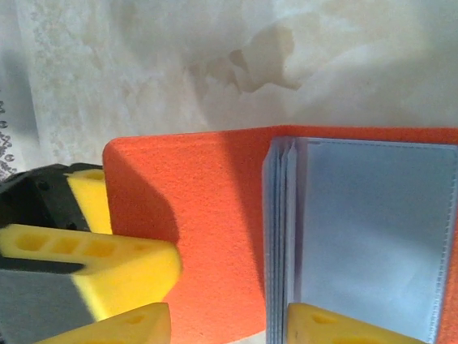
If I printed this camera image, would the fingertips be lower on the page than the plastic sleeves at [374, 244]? yes
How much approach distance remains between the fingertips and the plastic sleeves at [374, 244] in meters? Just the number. 0.03
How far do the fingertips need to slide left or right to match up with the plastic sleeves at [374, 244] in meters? 0.05 to the right
